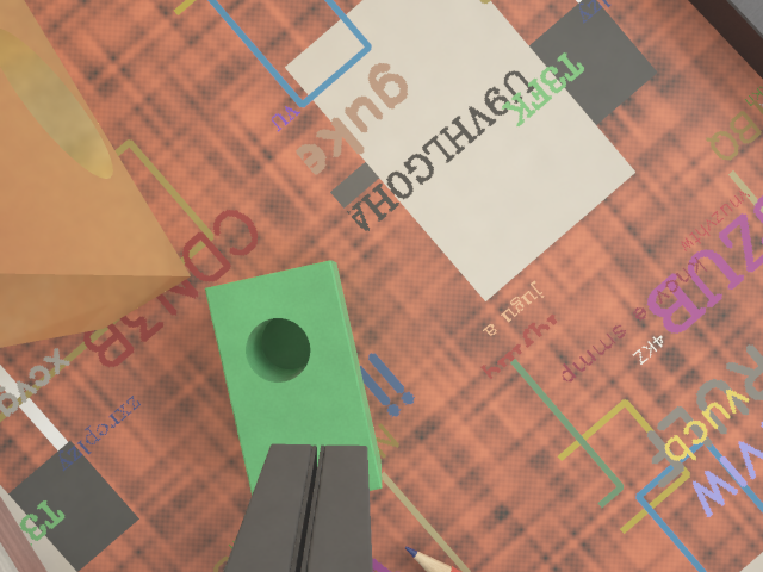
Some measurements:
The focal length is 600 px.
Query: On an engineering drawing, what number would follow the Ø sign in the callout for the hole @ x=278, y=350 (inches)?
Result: 0.7 inches
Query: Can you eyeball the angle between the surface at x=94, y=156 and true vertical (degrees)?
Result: 68°
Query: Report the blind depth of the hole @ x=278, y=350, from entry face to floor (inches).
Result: 0.9 inches
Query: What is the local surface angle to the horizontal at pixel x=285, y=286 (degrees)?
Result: 0°
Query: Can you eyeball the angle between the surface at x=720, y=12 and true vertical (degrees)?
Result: 0°
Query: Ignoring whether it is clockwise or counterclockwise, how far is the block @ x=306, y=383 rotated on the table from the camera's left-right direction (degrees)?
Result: 77°
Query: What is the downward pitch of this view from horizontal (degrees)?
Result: 89°
